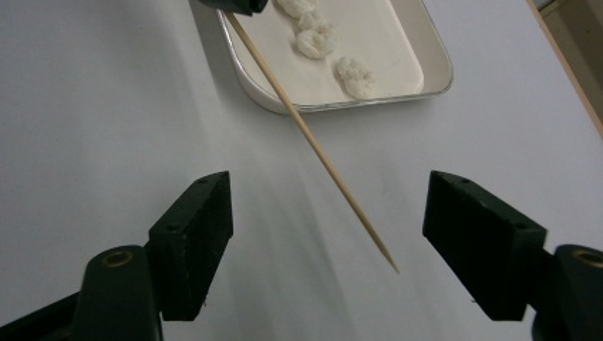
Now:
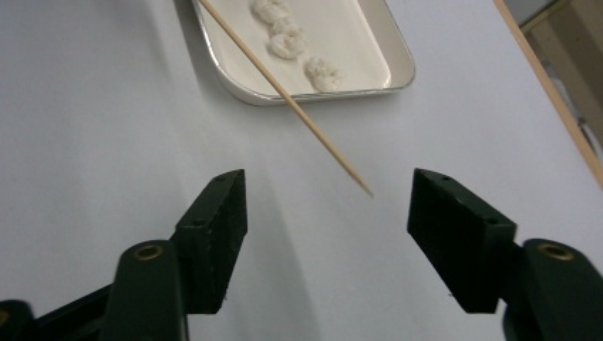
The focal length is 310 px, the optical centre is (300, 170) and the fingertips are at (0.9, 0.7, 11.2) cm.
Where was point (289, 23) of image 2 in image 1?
[318, 18]
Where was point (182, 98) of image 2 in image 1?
[198, 105]
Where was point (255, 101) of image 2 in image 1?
[278, 109]
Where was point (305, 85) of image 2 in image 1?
[334, 90]
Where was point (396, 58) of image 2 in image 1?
[430, 60]
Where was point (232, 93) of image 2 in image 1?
[253, 99]
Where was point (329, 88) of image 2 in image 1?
[362, 93]
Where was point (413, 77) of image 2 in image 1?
[451, 80]
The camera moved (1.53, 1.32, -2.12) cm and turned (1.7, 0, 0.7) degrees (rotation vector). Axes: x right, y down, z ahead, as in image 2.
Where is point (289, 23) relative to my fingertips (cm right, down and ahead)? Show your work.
In image 1: (318, 18)
Lens distortion: small
Corrected for the turn = (318, 18) rotated by (-1.7, 0, -0.7) degrees = (316, 29)
Shift in x = 316 − 289 = 27 px
Pixels from centre = 316 − 300 = 16 px
Depth = (focal length × move right − pixels from centre × move ahead) / shift = (310 × 1.53 − 16 × (-2.12)) / 27 = (474.3 − (-33.92)) / 27 = 508.22 / 27 = 18.8 cm
Right of the camera = (x − centre x) × depth / focal length = (289 − 300) × 18.8 / 310 = -0.7 cm
Down from the camera = (y − centre y) × depth / focal length = (23 − 170) × 18.8 / 310 = -8.9 cm
From the fingertips = (right, down, depth) − fingertips = (-0.7, -8.9, 18.8) − (0.9, 0.7, 11.2) = (-1.6, -9.6, 7.6) cm
If I closed now, would that point be between the fingertips? no
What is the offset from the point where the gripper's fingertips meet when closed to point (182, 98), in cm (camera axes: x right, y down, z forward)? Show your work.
In image 1: (198, 105)
Lens distortion: small
Corrected for the turn = (198, 105) rotated by (-1.7, 0, -0.7) degrees = (198, 116)
Shift in y = 116 − 98 = 18 px
Pixels from centre = 116 − 170 = -54 px
Depth = (focal length × move down − pixels from centre × move ahead) / shift = (310 × 1.32 − (-54) × (-2.12)) / 18 = (409.2 − 114.48) / 18 = 294.72 / 18 = 16.4 cm
Right of the camera = (x − centre x) × depth / focal length = (182 − 300) × 16.4 / 310 = -6.2 cm
Down from the camera = (y − centre y) × depth / focal length = (98 − 170) × 16.4 / 310 = -3.8 cm
From the fingertips = (right, down, depth) − fingertips = (-6.2, -3.8, 16.4) − (0.9, 0.7, 11.2) = (-7.1, -4.5, 5.2) cm
If I closed now, would that point be between the fingertips? no
